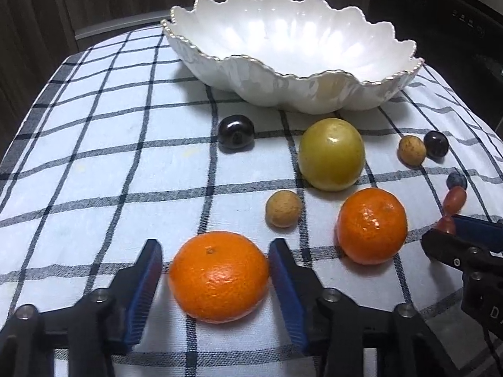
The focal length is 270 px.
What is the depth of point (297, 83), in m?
0.165
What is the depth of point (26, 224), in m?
0.160
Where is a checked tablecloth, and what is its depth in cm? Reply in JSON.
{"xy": [97, 160], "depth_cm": 20.0}
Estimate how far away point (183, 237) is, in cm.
15.5
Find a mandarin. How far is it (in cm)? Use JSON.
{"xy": [219, 276], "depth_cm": 9.9}
